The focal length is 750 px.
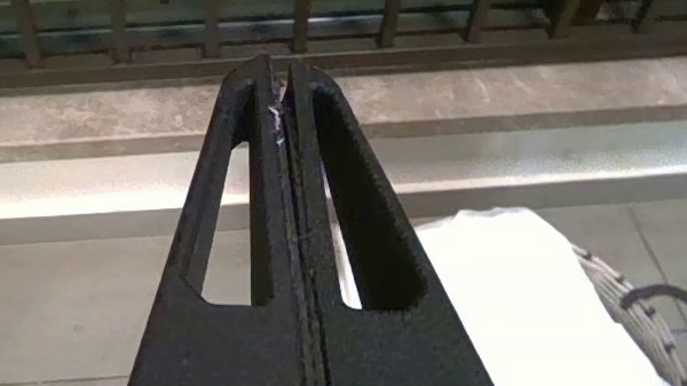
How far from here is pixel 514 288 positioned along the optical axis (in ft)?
2.894

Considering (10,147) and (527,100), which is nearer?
(10,147)

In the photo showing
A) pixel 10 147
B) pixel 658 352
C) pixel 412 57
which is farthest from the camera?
pixel 412 57

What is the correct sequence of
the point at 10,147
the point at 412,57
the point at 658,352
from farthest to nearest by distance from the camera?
1. the point at 412,57
2. the point at 10,147
3. the point at 658,352

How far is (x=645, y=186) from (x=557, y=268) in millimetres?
530

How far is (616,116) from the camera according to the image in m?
1.155

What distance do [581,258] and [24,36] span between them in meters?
0.745

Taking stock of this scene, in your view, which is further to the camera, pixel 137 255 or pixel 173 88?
pixel 137 255

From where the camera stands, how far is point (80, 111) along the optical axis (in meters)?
1.020

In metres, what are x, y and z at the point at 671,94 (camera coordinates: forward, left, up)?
(1.167, -0.466, 0.147)

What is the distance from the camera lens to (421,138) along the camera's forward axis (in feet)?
3.795

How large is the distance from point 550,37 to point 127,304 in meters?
0.749

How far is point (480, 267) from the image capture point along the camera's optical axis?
88.5 cm

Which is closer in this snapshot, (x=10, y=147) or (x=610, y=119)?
(x=10, y=147)

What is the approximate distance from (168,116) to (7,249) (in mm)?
393

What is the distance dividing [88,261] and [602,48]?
0.851 metres

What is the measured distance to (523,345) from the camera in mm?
845

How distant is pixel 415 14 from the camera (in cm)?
110.9

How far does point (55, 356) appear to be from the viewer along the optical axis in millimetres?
1095

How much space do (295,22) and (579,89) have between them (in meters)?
0.430

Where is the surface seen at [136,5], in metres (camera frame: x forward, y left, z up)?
(0.981, 0.281, 0.257)

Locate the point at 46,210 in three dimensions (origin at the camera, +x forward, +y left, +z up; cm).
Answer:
(113.4, 46.7, -2.9)

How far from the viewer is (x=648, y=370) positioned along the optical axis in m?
0.853
